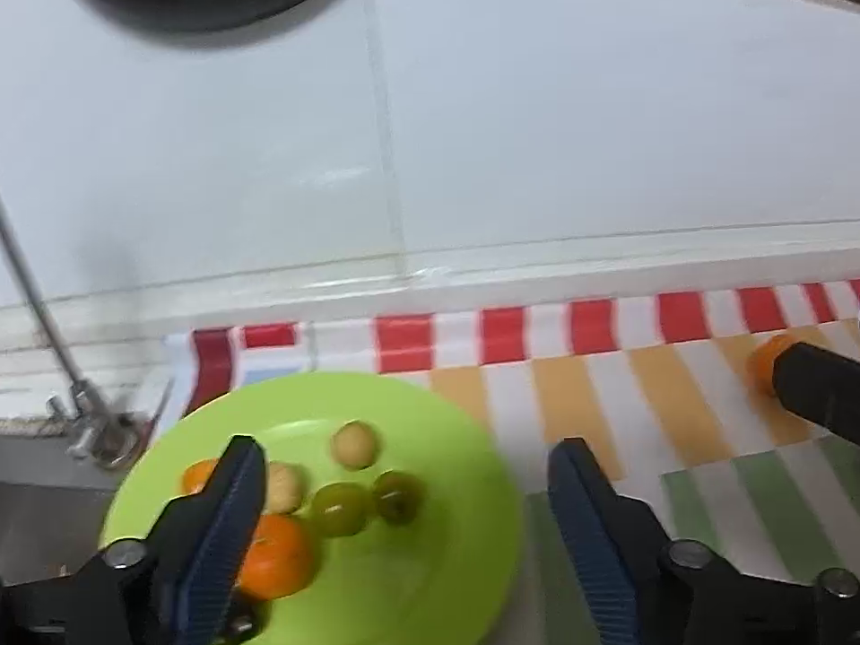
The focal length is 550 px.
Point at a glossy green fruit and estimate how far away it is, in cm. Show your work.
Position in the image: (341, 509)
Edge pixels: (309, 509), (371, 509)
Span in the image = 371 − 309 = 62 px
Real span ≈ 3.1 cm
Distance from the camera = focal length × real span / span in the image = 550 × 3.1 / 62 = 27.5 cm
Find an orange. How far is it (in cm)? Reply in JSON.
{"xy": [276, 569], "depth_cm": 22.3}
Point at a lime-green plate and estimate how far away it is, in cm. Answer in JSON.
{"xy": [395, 605], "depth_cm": 22.8}
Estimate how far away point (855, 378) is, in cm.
9.0
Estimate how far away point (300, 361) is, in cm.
38.3
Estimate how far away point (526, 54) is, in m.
0.302
